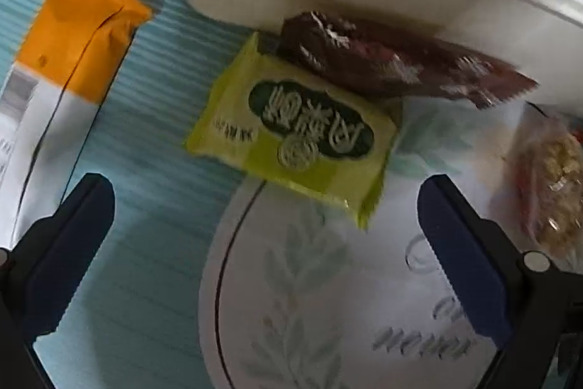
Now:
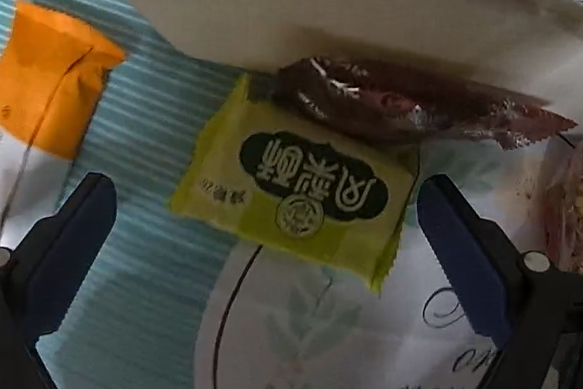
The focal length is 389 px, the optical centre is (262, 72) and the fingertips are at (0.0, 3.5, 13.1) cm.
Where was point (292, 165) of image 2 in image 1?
[293, 109]
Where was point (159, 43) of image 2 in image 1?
[181, 5]
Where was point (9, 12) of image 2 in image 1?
out of view
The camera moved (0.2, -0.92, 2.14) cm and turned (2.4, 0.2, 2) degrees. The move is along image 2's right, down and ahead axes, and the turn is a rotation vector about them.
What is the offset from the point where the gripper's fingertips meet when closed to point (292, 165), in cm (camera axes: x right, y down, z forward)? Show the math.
In image 1: (293, 109)
Lens distortion: small
With the camera's turn undone = (293, 109) rotated by (-2.4, -0.2, -2) degrees = (293, 124)
Disparity in y = 124 - 165 = -41 px
Pixels from centre = 124 - 72 = 52 px
Depth = (focal length * move down - pixels from centre * move ahead) / disparity = (389 * (-0.92) - 52 * 2.14) / (-41) = (-357.88 - 111.28) / (-41) = -469.16 / (-41) = 11.4 cm
Right of the camera = (x - centre x) * depth / focal length = (292 - 262) * 11.4 / 389 = 0.9 cm
Down from the camera = (y - centre y) * depth / focal length = (165 - 72) * 11.4 / 389 = 2.7 cm
Offset = (right, down, depth) - fingertips = (0.9, 2.7, 11.4) - (0.0, 3.5, 13.1) = (0.9, -0.8, -1.7) cm
Between the fingers? maybe
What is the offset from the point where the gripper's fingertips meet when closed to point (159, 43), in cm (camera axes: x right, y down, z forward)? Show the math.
In image 1: (181, 5)
Lens distortion: small
With the camera's turn undone = (181, 5) rotated by (-2.4, -0.2, -2) degrees = (178, 24)
Disparity in x = 178 - 159 = 19 px
Pixels from centre = 178 - 262 = -84 px
Depth = (focal length * move right - pixels from centre * move ahead) / disparity = (389 * 0.2 - (-84) * 2.14) / 19 = (77.8 - (-179.76)) / 19 = 257.56 / 19 = 13.6 cm
Right of the camera = (x - centre x) * depth / focal length = (159 - 262) * 13.6 / 389 = -3.6 cm
Down from the camera = (y - centre y) * depth / focal length = (43 - 72) * 13.6 / 389 = -1.0 cm
Offset = (right, down, depth) - fingertips = (-3.6, -1.0, 13.6) - (0.0, 3.5, 13.1) = (-3.6, -4.5, 0.5) cm
Between the fingers? no
